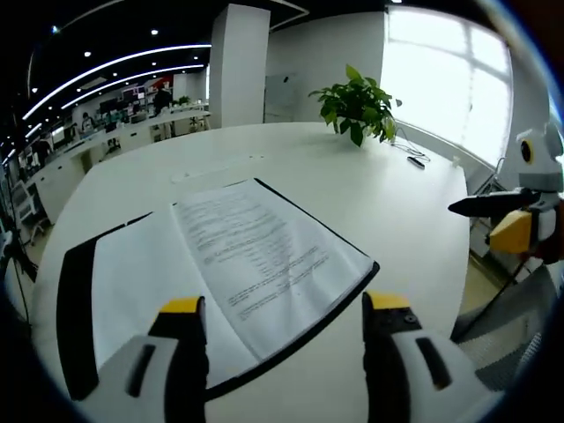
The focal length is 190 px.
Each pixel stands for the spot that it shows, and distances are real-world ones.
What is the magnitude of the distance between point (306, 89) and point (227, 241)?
306.6cm

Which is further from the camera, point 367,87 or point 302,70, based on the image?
point 302,70

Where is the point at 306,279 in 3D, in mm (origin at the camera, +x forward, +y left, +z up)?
(199, -25, -77)

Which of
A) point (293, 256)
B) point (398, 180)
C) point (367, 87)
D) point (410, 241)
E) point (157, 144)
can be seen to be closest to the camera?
point (293, 256)

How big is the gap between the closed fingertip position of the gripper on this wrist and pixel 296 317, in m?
0.065

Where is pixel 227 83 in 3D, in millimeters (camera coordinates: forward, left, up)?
(2083, 794, 1817)

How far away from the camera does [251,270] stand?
20.6cm

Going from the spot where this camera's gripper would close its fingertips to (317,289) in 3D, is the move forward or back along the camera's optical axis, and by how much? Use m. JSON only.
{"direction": "forward", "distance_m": 0.073}

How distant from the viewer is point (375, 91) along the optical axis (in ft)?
1.987

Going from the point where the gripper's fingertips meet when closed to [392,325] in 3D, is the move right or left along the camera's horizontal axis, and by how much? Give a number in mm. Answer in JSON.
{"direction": "right", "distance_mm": 47}

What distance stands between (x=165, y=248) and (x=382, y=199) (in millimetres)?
434

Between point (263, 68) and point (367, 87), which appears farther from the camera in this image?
point (263, 68)

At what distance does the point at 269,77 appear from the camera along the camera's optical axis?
9.413ft

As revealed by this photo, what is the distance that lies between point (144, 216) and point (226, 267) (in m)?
0.217

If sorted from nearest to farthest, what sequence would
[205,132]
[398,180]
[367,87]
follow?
1. [398,180]
2. [367,87]
3. [205,132]

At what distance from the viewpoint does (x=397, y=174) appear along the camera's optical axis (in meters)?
0.544

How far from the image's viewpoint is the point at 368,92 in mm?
626

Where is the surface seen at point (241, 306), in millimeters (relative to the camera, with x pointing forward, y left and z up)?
(168, 43, -96)

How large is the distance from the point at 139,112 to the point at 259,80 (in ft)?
8.301

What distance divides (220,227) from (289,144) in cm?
51.7

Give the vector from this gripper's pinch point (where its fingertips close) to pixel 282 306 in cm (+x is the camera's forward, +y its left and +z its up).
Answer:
(5.6, 0.5, -3.8)

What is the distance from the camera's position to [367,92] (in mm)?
626

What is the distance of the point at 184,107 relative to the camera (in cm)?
360.4

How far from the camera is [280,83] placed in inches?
108.38

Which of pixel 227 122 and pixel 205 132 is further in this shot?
pixel 227 122

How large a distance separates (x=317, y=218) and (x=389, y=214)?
163mm

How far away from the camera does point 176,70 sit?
409.6 cm
